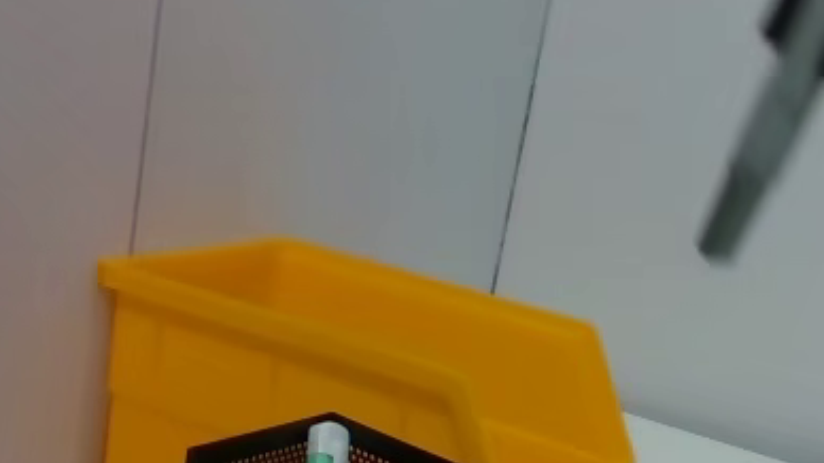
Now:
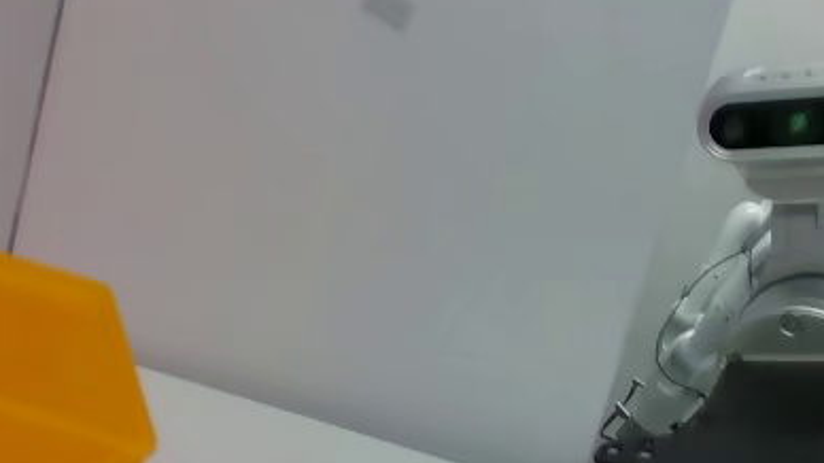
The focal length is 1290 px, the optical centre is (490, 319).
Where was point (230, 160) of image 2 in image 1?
[680, 215]
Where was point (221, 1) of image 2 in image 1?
[671, 72]
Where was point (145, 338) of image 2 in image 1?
hidden
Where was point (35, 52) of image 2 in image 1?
[511, 131]
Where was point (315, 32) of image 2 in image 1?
[758, 93]
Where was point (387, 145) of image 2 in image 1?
out of view
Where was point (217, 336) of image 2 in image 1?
[670, 378]
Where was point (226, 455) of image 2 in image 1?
out of view
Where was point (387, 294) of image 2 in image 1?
out of view
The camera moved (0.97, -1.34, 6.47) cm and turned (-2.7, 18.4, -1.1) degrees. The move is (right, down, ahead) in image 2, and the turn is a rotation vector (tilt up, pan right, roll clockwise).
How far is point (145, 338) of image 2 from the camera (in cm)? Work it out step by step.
In image 1: hidden, so can't triangulate
Depth ≈ 84.8 cm
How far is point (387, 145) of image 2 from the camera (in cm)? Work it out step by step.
In image 1: out of view, so can't triangulate
Depth ≈ 81.5 cm
